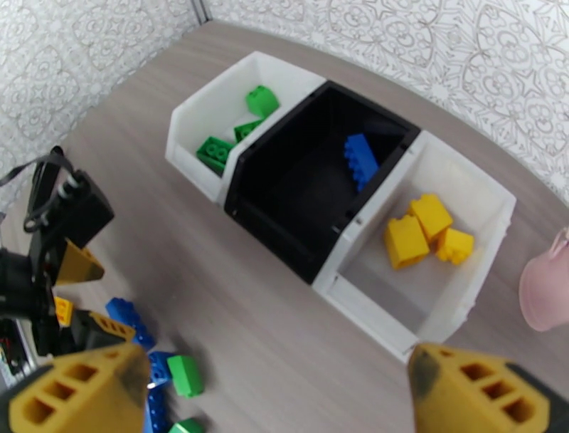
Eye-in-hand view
Checking: how far is the point at 331,28 from my camera right now (centimeters)? Just the number.
Answer: 43.6
distance camera the point at 84,25
Use centimeters. Just the number.
Answer: 41.2
what depth is the point at 223,248 at
Use centimeters. Just the number.
Answer: 32.3
